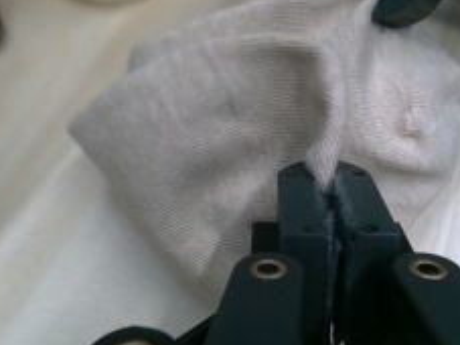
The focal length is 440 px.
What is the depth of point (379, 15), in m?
0.11
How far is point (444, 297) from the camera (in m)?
0.06
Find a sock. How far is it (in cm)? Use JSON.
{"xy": [240, 110], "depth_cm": 9.5}
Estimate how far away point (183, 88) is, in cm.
9.3
